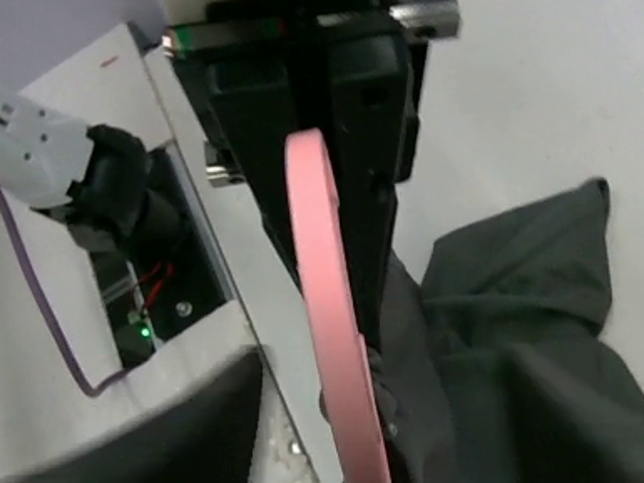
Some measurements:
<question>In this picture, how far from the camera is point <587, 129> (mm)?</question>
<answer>528 millimeters</answer>
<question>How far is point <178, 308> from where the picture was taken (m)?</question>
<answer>0.602 meters</answer>
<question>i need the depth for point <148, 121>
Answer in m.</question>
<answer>0.718 meters</answer>
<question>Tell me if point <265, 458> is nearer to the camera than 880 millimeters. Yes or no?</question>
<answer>Yes</answer>
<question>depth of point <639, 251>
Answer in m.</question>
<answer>0.475 meters</answer>
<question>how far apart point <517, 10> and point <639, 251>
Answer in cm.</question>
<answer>26.2 centimeters</answer>
